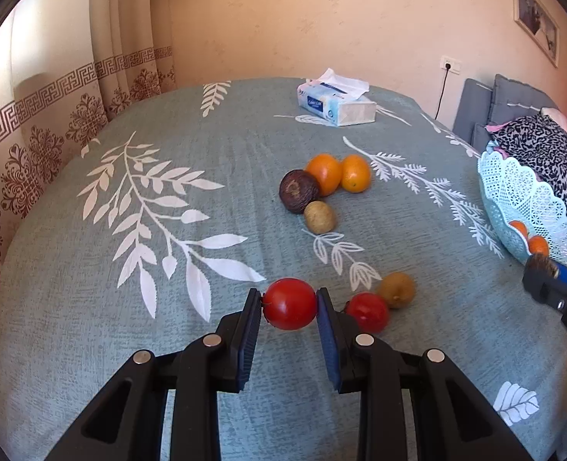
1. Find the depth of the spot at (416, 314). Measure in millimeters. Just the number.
148
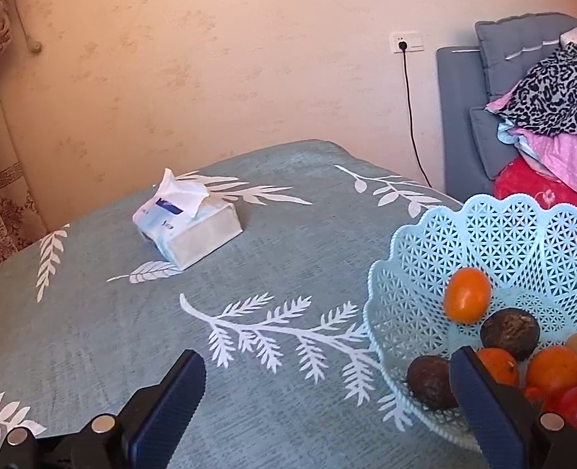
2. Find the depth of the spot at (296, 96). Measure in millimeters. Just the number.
1178
